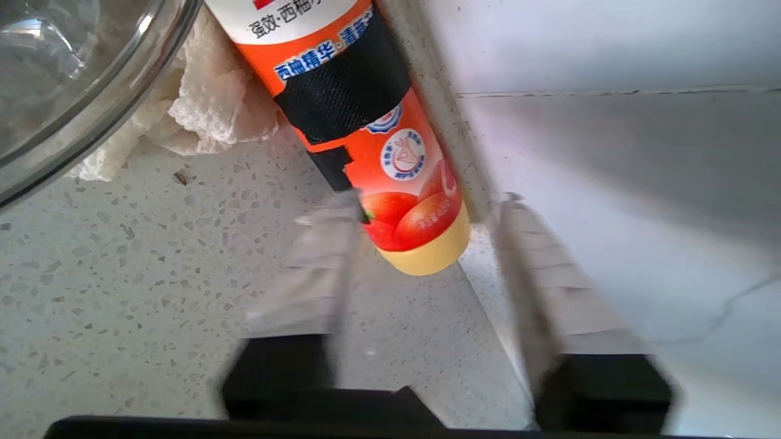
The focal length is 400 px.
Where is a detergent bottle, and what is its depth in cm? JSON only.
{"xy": [371, 134], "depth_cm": 15.5}
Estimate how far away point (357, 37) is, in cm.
13.8
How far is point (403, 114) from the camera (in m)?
0.160
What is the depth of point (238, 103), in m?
0.147
